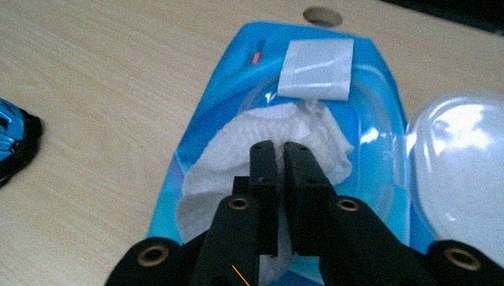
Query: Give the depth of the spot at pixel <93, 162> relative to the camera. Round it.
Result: Approximately 19 cm
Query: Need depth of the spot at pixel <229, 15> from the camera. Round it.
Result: Approximately 31 cm
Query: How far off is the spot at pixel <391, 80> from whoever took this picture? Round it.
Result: Approximately 15 cm
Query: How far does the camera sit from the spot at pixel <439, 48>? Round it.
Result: Approximately 29 cm
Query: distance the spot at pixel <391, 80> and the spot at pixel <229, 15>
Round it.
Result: Approximately 22 cm
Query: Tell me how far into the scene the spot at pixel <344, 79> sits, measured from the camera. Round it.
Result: Approximately 14 cm
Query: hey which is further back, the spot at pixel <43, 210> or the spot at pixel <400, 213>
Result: The spot at pixel <43, 210>
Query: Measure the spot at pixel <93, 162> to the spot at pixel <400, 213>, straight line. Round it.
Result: Approximately 20 cm
